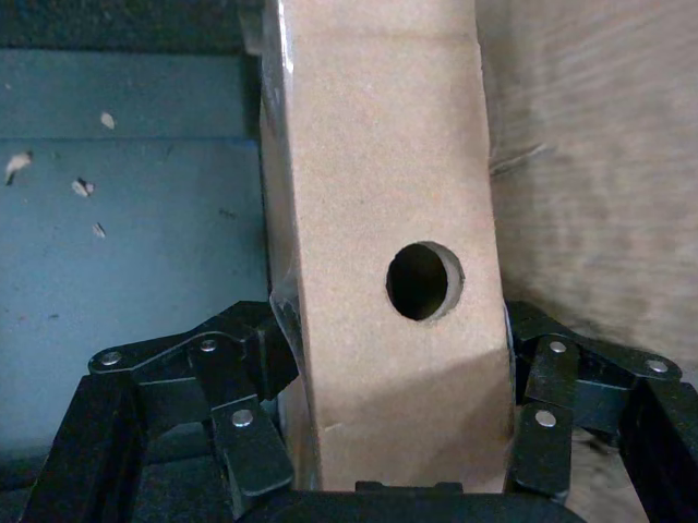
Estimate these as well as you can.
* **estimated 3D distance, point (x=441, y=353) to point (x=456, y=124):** 2.3 in
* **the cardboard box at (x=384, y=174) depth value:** 4.5 in
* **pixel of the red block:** no red block visible
